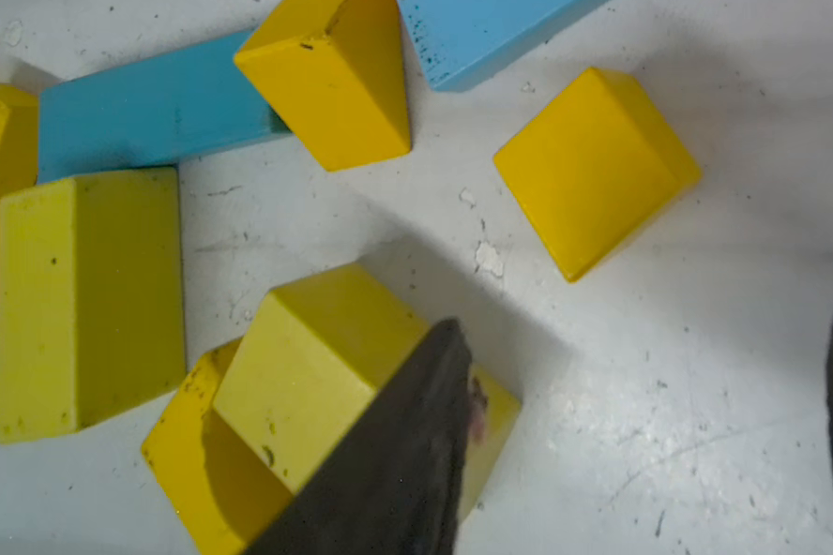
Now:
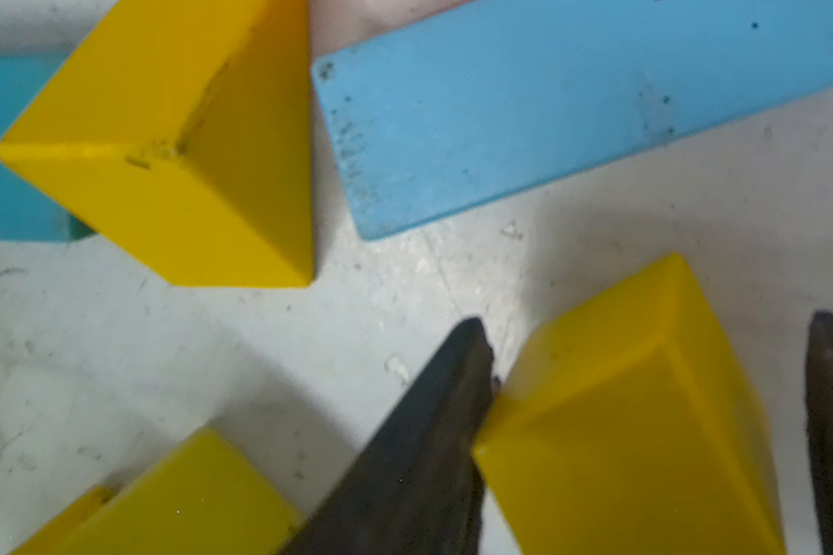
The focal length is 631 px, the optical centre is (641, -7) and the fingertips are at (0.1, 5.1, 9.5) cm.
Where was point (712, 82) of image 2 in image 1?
out of view
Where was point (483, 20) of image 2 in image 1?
out of view
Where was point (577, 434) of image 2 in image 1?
[559, 152]
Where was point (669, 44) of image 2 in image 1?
out of view
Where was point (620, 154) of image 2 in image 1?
[574, 3]
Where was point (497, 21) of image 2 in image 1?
out of view
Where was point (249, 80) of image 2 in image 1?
[363, 8]
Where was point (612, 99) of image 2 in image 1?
out of view
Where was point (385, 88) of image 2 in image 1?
out of view
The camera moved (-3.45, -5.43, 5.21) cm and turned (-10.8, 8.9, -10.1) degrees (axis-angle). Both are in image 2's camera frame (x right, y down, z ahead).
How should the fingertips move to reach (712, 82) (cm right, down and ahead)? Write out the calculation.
Same point in image 1: out of view, so can't triangulate
Estimated depth ≈ 9.3 cm
Right of the camera = (x - centre x) · depth / focal length = (712 - 641) · 9.3 / 631 = 1.0 cm
Down from the camera = (y - centre y) · depth / focal length = (82 - (-7)) · 9.3 / 631 = 1.3 cm
From the fingertips = (right, down, depth) - fingertips = (1.0, 1.3, 9.3) - (0.1, 5.1, 9.5) = (0.9, -3.8, -0.2) cm
Between the fingers? no
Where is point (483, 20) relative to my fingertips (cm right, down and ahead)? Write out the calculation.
Same point in image 1: out of view, so can't triangulate
Estimated depth ≈ 9.5 cm
Right of the camera = (x - centre x) · depth / focal length = (483 - 641) · 9.5 / 631 = -2.4 cm
Down from the camera = (y - centre y) · depth / focal length = (20 - (-7)) · 9.5 / 631 = 0.4 cm
From the fingertips = (right, down, depth) - fingertips = (-2.4, 0.4, 9.5) - (0.1, 5.1, 9.5) = (-2.5, -4.7, 0.0) cm
Between the fingers? no
